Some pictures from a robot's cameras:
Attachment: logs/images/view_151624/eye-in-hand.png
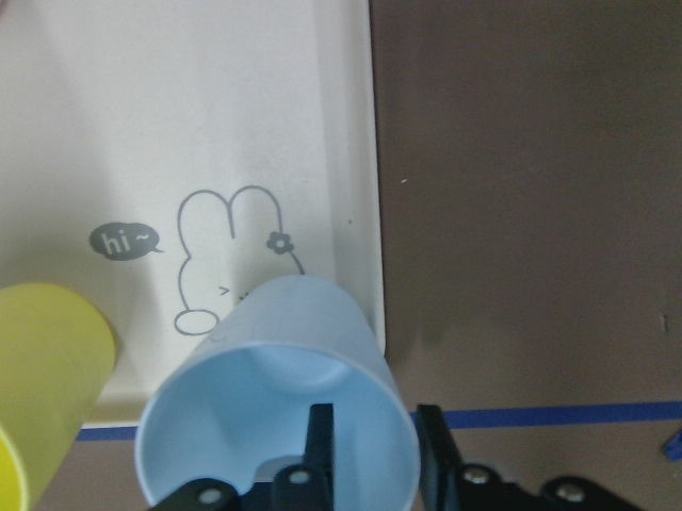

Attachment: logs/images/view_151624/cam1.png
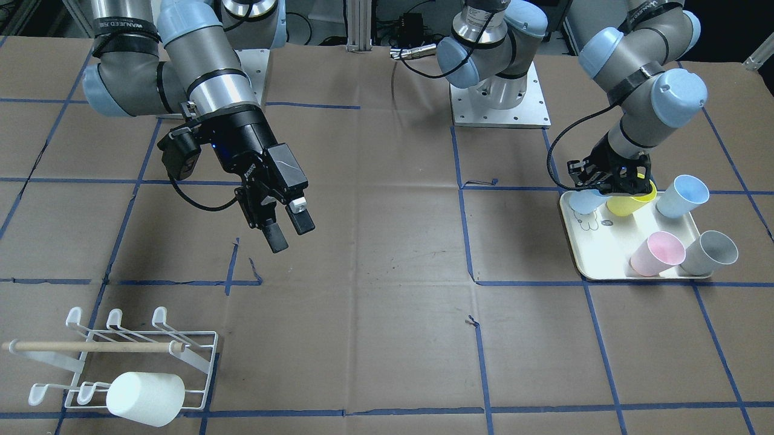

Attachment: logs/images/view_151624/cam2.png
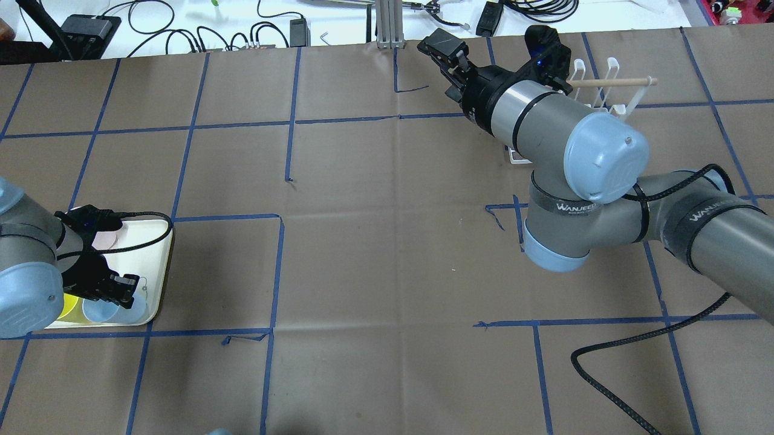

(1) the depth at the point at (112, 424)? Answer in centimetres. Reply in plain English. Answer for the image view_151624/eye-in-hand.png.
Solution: 22.2 cm, roughly.
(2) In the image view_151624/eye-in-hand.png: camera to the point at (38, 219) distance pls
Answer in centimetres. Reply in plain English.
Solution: Roughly 19.9 cm from the viewpoint.
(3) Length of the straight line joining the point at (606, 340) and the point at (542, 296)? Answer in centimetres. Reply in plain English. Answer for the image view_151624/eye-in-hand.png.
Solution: I get 3.7 cm.
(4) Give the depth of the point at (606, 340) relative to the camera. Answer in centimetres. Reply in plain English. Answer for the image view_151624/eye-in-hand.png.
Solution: Roughly 21.7 cm from the viewpoint.
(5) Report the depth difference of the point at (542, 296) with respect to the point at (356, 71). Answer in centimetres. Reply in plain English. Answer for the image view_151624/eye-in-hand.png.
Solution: 3.0 cm farther.
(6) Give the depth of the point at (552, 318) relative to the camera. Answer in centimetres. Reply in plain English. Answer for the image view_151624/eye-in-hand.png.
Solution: 21.4 cm, roughly.
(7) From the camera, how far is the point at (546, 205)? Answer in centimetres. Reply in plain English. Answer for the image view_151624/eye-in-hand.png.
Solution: 19.9 cm from the camera.
